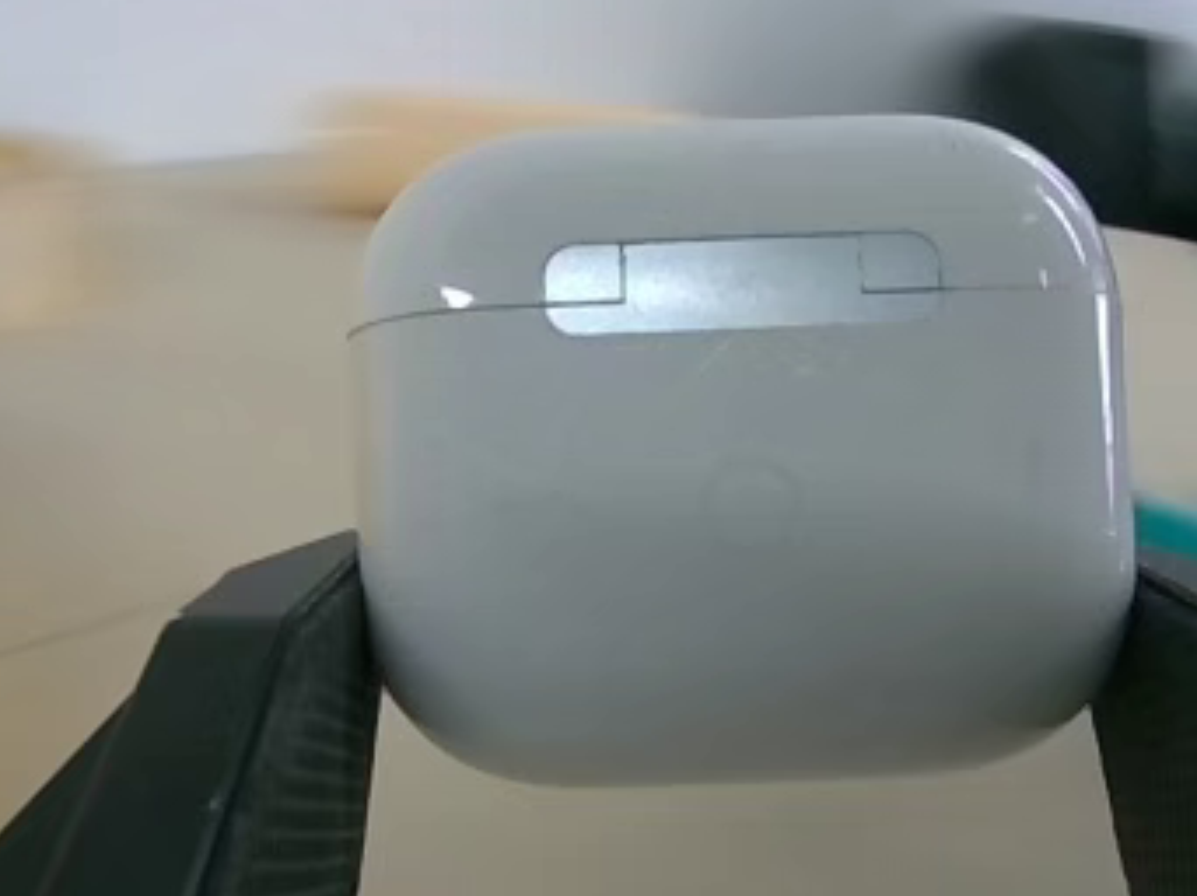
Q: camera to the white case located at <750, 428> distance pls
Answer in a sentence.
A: Measured from the camera, the white case located at <750, 428> is 9.0 cm away.
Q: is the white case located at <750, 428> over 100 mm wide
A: no
